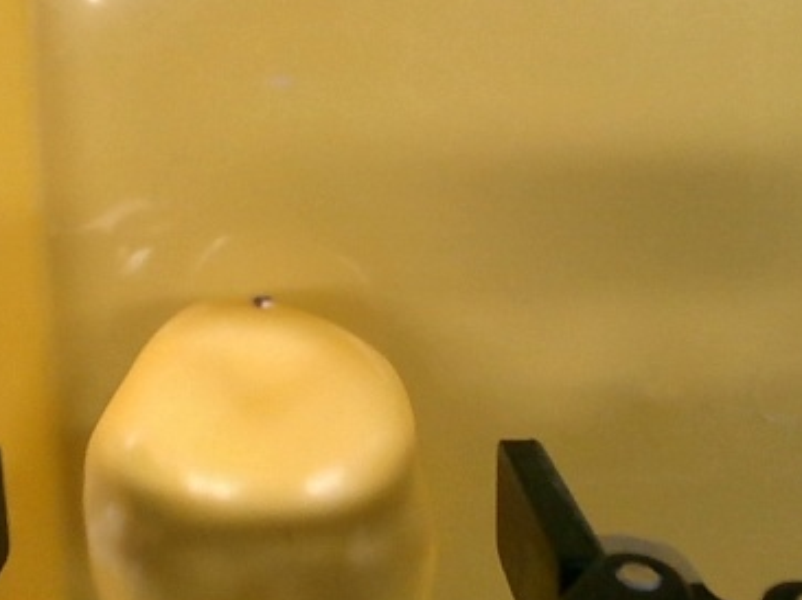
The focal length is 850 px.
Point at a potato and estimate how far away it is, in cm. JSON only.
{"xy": [257, 487], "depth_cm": 14.9}
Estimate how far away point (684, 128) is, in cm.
18.8
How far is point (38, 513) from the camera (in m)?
0.191
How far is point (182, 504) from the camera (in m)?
0.149
